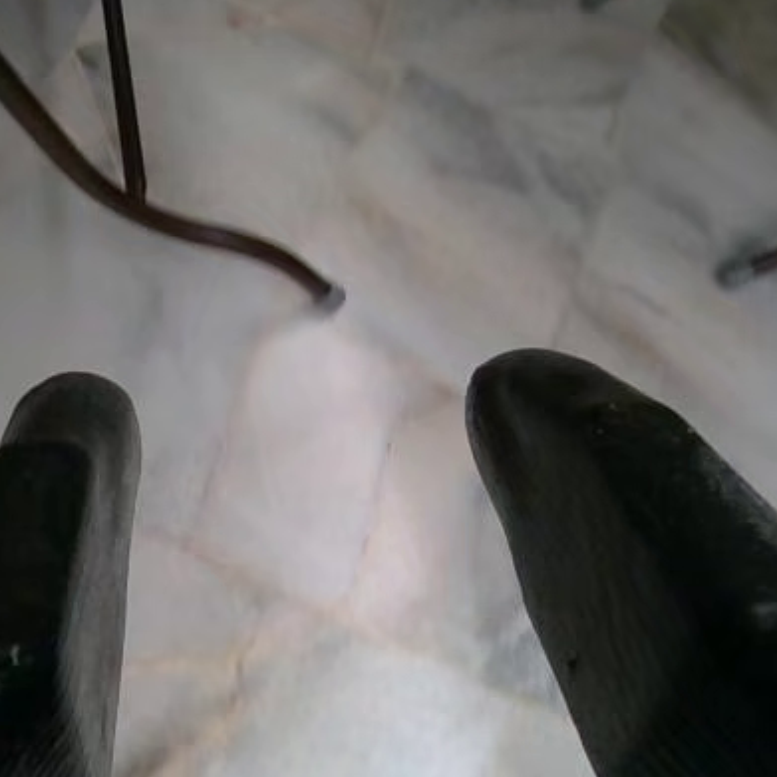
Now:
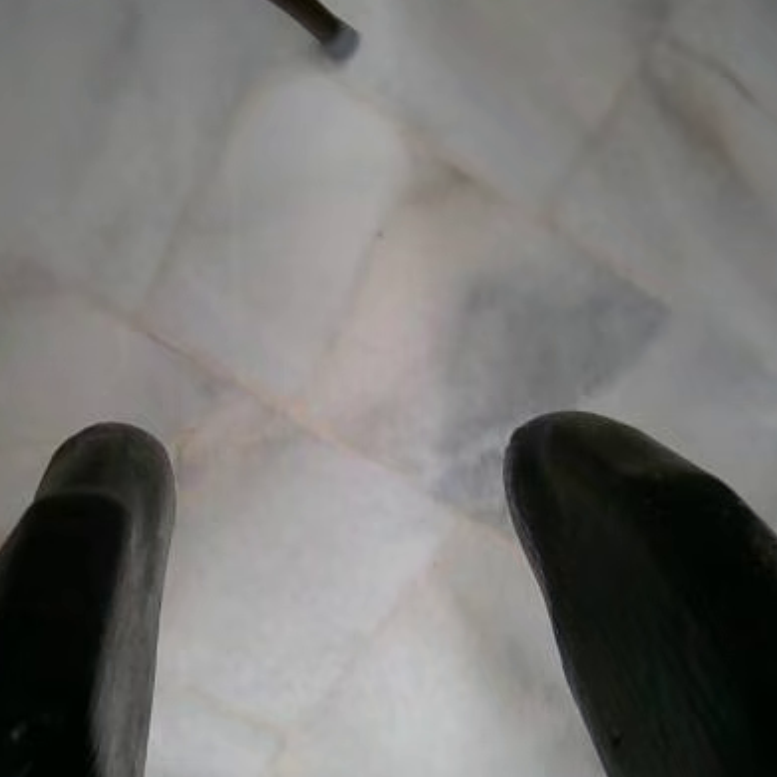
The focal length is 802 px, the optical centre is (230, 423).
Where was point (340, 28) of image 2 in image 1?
[330, 287]
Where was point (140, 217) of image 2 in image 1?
[179, 452]
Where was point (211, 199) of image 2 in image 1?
[240, 431]
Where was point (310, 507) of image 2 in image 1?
[371, 708]
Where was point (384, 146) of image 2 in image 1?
[379, 374]
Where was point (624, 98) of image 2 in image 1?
[565, 320]
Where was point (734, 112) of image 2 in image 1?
[653, 323]
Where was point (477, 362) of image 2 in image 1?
[496, 550]
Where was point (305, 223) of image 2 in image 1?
[323, 443]
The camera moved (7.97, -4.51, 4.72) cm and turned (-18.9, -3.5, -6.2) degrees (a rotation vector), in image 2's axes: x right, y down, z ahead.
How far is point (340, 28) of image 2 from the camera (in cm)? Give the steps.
In image 1: (330, 287)
Lens distortion: small
With the camera's turn undone = (330, 287) rotated by (18.9, 3.5, 6.2) degrees = (427, 1)
Shift in x = 427 − 340 = 87 px
Pixels from centre = 427 − 230 = 197 px
Depth = (focal length × move right − pixels from centre × move ahead) ÷ shift = (802 × 7.97 − 197 × 4.72) ÷ 87 = (6391.94 − 929.84) ÷ 87 = 5462.1 ÷ 87 = 62.8 cm
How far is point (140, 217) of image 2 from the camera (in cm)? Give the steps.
In image 1: (179, 452)
Lens distortion: small
With the camera's turn undone = (179, 452) rotated by (18.9, 3.5, 6.2) degrees = (239, 178)
Shift in x = 239 − 140 = 99 px
Pixels from centre = 239 − 230 = 9 px
Depth = (focal length × move right − pixels from centre × move ahead) ÷ shift = (802 × 7.97 − 9 × 4.72) ÷ 99 = (6391.94 − 42.48) ÷ 99 = 6349.46 ÷ 99 = 64.1 cm
